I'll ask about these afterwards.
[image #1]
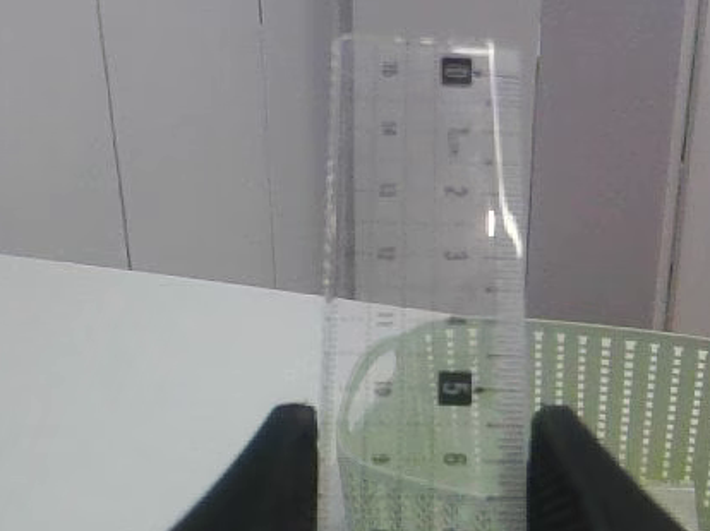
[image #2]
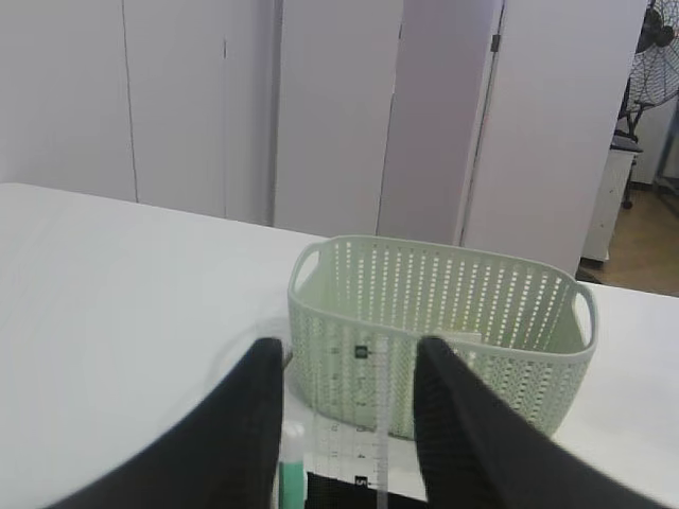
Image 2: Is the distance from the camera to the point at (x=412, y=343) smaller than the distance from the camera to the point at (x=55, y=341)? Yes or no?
yes
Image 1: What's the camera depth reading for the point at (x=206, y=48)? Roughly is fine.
4 feet
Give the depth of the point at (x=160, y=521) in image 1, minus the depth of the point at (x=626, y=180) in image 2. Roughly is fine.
-7 feet
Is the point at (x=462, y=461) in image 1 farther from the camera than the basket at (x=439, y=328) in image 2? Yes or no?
no
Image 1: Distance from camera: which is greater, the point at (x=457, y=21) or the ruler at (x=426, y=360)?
the point at (x=457, y=21)
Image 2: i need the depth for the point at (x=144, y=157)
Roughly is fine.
4 feet
